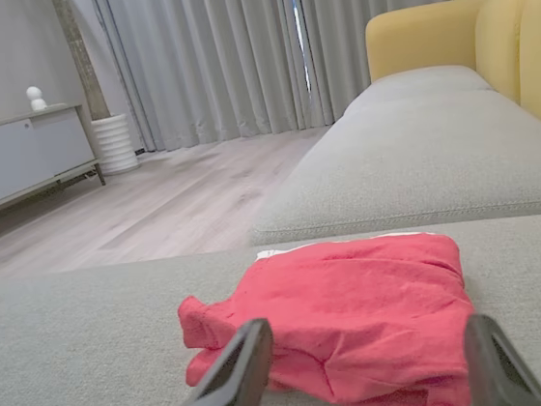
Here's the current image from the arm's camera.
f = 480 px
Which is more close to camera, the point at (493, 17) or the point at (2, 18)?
point at (493, 17)
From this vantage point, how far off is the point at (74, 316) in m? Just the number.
0.43
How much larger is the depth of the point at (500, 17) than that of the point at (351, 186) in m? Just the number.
1.00
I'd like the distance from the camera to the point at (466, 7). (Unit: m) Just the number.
2.55
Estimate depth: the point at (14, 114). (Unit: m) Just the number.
3.18
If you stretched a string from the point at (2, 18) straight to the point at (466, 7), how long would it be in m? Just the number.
2.62
